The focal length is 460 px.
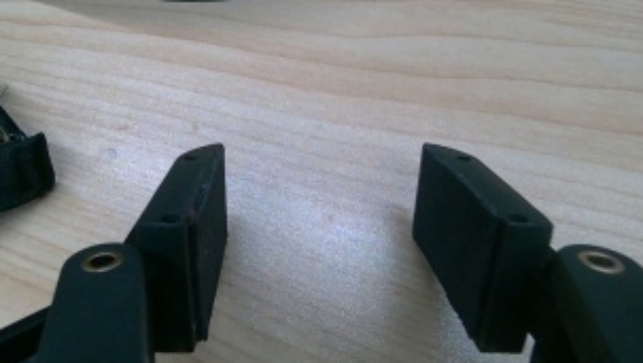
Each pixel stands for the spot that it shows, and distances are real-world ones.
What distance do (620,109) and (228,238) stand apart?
114mm

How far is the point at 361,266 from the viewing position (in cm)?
10.7

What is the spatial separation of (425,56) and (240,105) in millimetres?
57

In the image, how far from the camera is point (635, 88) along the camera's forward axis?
139 millimetres

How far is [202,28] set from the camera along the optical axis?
0.452ft

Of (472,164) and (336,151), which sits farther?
(336,151)

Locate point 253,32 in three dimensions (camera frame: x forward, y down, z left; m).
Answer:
(0.138, -0.045, 0.021)

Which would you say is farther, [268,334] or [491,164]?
[491,164]

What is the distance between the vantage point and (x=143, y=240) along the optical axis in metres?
0.07

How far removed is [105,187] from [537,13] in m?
0.14

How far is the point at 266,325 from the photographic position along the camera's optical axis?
9.9 cm

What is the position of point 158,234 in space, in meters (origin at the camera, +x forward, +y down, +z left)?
(0.066, 0.008, 0.024)

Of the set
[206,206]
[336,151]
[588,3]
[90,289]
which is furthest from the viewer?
[588,3]

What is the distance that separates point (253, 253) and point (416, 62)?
0.07m

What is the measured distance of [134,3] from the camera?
0.14 meters

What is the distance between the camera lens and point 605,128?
13.1 cm

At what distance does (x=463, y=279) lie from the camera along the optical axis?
8.1 cm

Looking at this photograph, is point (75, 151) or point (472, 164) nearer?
point (472, 164)

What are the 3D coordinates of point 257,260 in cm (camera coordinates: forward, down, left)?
(10.5, 1.8, 1.5)

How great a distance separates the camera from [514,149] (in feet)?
0.41

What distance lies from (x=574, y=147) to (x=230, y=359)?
0.335 feet

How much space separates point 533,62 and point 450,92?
0.03 meters

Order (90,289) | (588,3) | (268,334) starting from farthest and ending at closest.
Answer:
(588,3)
(268,334)
(90,289)
